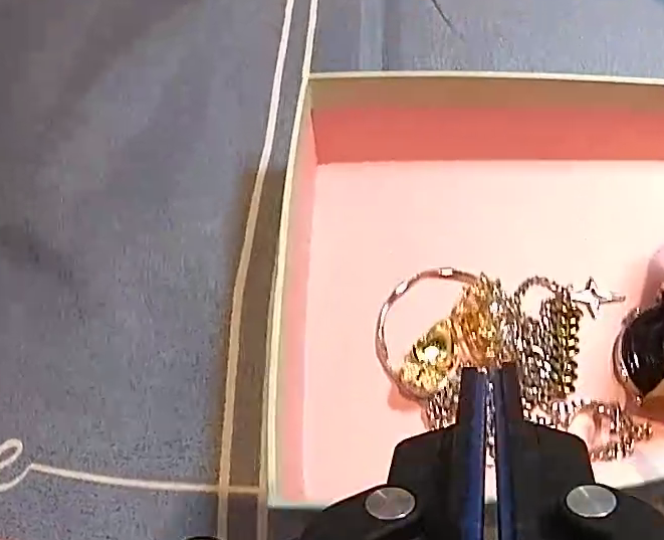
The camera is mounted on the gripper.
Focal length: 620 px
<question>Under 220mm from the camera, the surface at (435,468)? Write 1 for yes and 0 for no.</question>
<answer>1</answer>
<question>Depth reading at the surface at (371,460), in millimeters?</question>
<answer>About 192mm</answer>
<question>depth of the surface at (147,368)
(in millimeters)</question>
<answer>About 216mm</answer>
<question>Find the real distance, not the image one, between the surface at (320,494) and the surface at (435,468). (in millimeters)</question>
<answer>About 106mm</answer>
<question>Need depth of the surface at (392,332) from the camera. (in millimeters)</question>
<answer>About 214mm</answer>
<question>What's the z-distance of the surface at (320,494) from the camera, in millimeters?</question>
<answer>About 188mm</answer>
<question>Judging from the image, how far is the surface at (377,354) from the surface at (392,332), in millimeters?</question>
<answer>About 10mm</answer>
